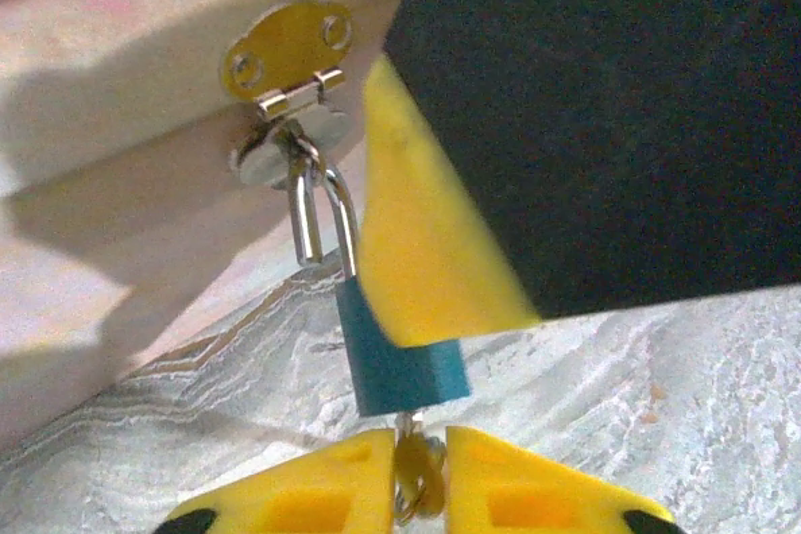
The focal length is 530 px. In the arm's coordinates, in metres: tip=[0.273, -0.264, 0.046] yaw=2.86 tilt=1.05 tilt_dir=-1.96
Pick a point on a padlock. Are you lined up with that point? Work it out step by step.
Padlock: at (397, 379)
Spot straight below the gripper: (412, 455)
Error right in the picture: about -0.005 m
Error up in the picture: about 0.007 m
Picture right, in the arm's axes = (cos(yaw), sin(yaw)) = (cos(2.86), sin(2.86)) = (-0.961, 0.278)
Picture up, in the arm's axes = (-sin(yaw), cos(yaw)) = (-0.278, -0.961)
Move = error right * picture right + error up * picture up = -0.005 * (-0.961, 0.278) + 0.007 * (-0.278, -0.961) = (0.003, -0.008) m
Target = tip + move = (0.273, -0.264) + (0.003, -0.008) = (0.276, -0.272) m
Distance to move = sqrt(0.003^2 + (-0.008)^2) = 0.009 m
Lined up (within 0.02 m)? 0.009 < 0.02, so yes
